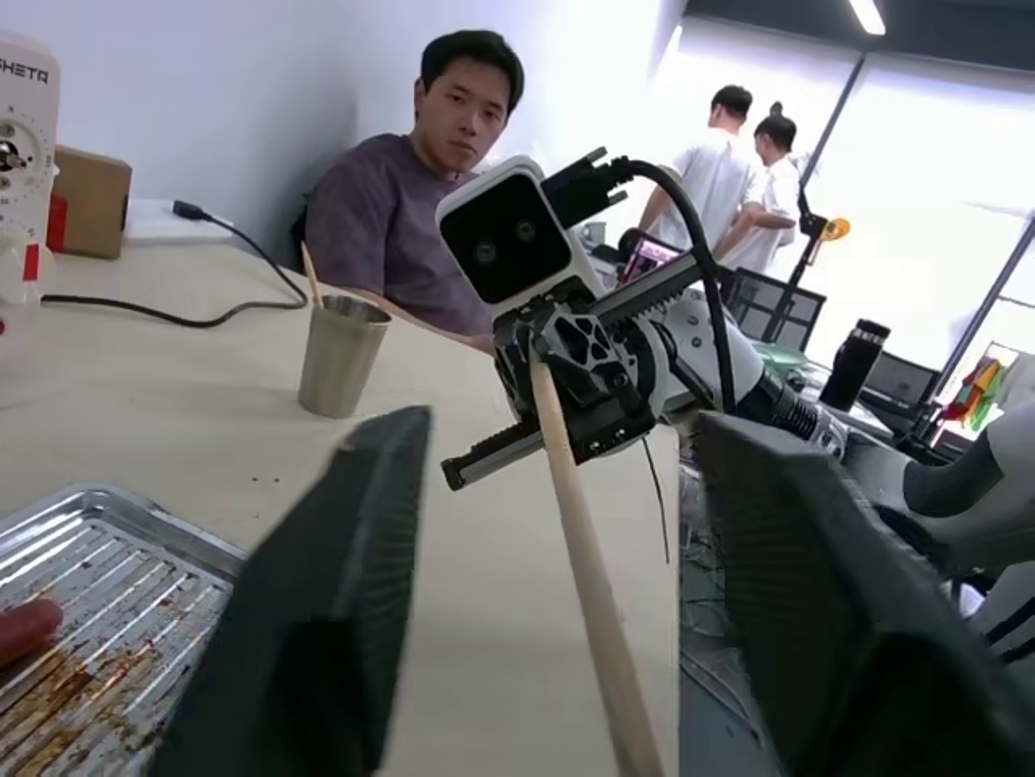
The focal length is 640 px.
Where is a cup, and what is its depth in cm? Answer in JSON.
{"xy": [346, 327], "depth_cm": 46.8}
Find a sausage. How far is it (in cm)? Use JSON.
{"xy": [29, 624], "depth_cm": 22.4}
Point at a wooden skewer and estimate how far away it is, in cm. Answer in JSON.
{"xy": [317, 303], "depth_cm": 47.3}
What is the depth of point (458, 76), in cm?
103.8
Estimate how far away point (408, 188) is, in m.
1.11
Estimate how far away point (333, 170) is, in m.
1.08
